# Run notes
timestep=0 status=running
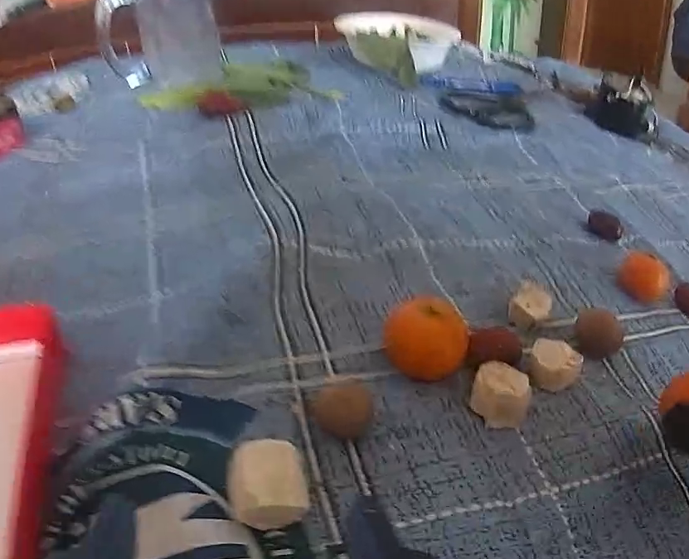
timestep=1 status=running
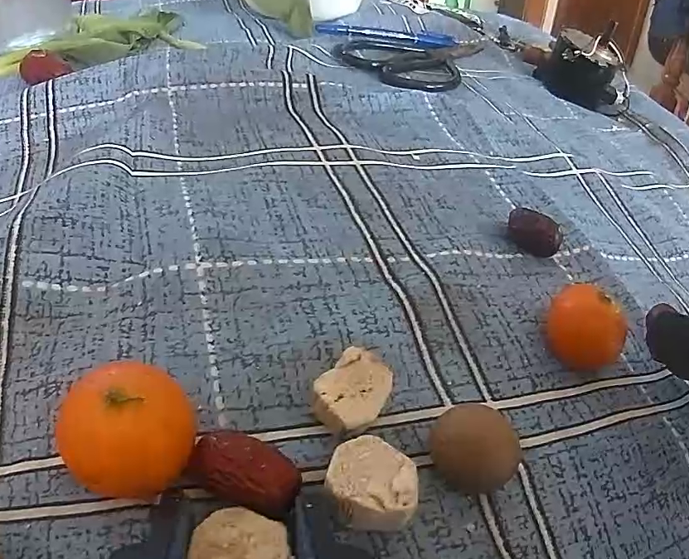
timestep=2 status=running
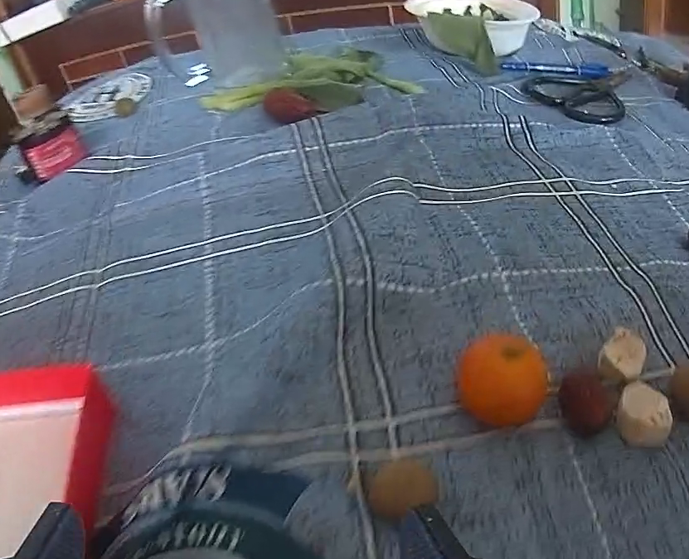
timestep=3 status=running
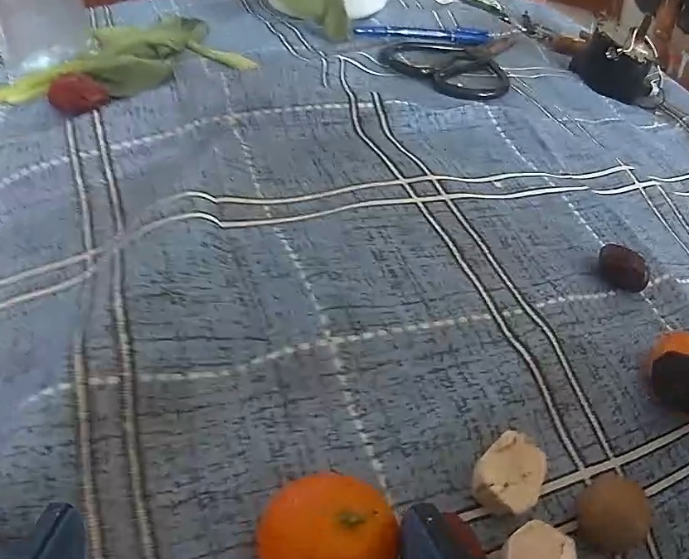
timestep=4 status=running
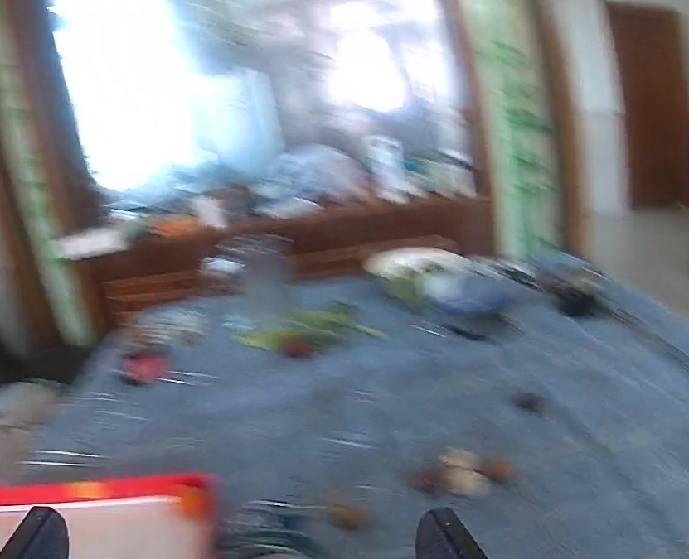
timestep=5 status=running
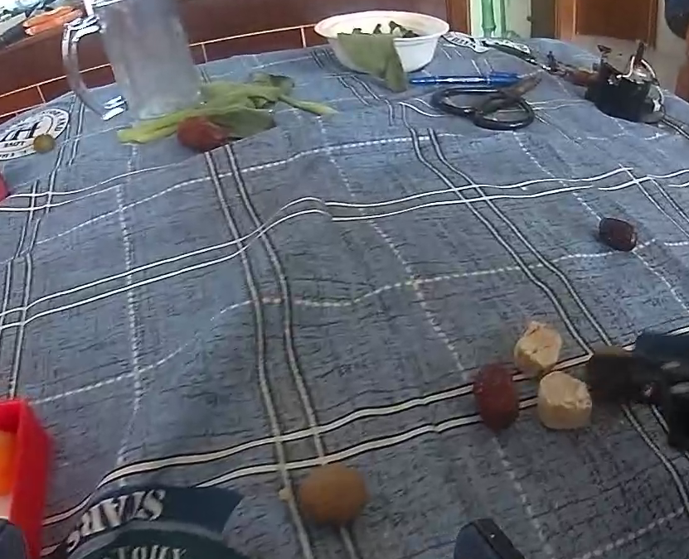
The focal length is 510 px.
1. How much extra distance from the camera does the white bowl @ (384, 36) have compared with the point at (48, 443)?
About 29.1 cm.
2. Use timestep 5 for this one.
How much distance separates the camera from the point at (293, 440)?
About 19.2 cm.
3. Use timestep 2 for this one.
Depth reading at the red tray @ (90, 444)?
About 17.0 cm.
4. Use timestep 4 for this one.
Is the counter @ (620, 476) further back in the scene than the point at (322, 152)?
No.
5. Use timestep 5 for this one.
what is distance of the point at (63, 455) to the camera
About 18.7 cm.
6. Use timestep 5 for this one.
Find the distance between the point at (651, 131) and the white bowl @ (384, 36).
About 28.0 cm.
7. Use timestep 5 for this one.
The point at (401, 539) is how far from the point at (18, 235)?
About 34.1 cm.
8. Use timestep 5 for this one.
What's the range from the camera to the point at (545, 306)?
About 24.8 cm.
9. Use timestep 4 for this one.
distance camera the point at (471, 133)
About 126.3 cm.
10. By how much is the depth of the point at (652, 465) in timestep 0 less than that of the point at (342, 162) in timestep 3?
6.9 cm.
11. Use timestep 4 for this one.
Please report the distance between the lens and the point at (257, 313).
About 74.2 cm.
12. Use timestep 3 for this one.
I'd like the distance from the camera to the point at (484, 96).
About 33.0 cm.
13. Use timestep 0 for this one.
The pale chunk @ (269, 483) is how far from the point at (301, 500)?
About 1.2 cm.
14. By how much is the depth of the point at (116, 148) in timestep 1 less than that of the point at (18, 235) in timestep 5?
10.2 cm.
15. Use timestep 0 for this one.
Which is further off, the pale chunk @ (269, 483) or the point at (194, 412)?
The point at (194, 412).
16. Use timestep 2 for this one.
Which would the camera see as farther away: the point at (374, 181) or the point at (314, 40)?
The point at (314, 40).
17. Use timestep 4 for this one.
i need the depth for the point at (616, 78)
About 381.8 cm.
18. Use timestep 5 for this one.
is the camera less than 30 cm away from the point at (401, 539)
Yes.
